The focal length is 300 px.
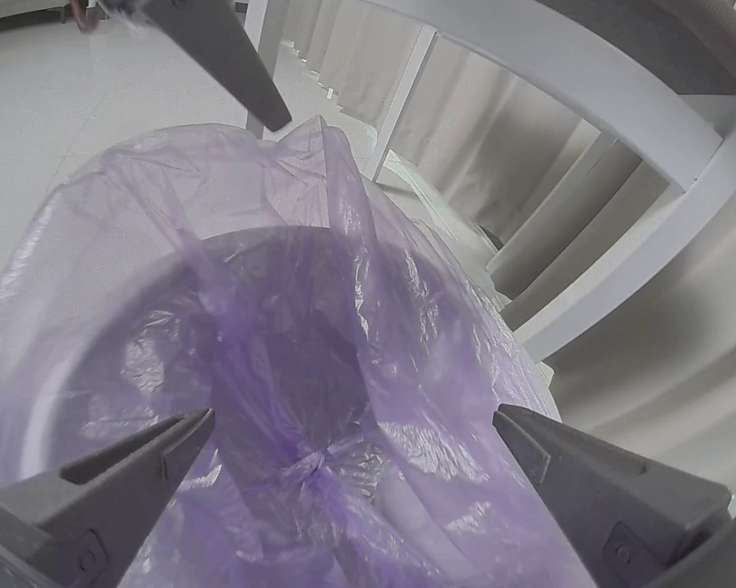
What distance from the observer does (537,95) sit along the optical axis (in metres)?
0.428

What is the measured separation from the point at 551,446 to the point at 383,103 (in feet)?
3.111

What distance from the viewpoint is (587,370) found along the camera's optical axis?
0.379 metres

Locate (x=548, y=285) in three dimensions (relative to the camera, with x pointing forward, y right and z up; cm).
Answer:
(37.8, 24.6, 0.7)

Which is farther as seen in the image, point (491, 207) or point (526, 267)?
point (491, 207)

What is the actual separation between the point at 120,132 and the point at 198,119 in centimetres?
20.2

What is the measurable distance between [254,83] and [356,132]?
82.5cm

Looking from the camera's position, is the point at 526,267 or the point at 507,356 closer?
the point at 507,356

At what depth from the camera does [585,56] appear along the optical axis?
0.331 ft

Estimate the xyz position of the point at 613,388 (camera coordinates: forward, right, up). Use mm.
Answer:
(317, 310, -125)

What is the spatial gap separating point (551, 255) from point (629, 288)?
1.000 feet

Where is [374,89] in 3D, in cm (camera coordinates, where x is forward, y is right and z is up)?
(78.2, 2.7, 61.0)

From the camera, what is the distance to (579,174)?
38.1 cm

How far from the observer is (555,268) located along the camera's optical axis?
36.5 cm

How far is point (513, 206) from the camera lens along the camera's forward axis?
1.825 feet

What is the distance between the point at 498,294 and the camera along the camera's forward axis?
1.819 ft

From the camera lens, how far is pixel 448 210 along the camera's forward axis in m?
0.662

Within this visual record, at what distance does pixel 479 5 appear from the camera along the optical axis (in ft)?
0.358

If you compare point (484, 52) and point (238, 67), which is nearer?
point (238, 67)

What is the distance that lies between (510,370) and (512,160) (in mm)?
511

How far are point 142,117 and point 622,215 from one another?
957mm

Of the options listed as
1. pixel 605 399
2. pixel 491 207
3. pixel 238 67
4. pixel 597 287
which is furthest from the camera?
pixel 491 207

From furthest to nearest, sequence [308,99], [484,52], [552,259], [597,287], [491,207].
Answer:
[308,99]
[491,207]
[552,259]
[597,287]
[484,52]
